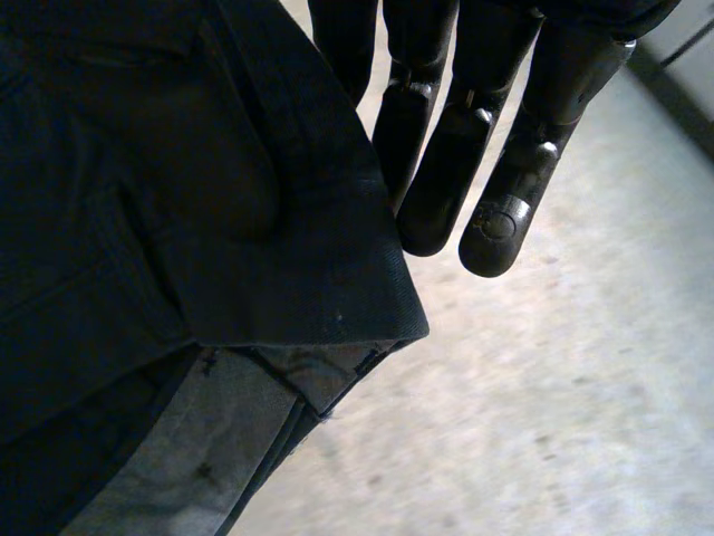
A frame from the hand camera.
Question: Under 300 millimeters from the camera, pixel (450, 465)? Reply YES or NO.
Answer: NO

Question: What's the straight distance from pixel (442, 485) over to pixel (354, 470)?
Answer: 117 millimeters

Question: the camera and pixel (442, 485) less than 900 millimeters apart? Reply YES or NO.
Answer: YES

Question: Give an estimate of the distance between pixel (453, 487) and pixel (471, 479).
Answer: 28 millimeters

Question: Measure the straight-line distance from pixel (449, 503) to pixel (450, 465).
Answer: 44 millimeters

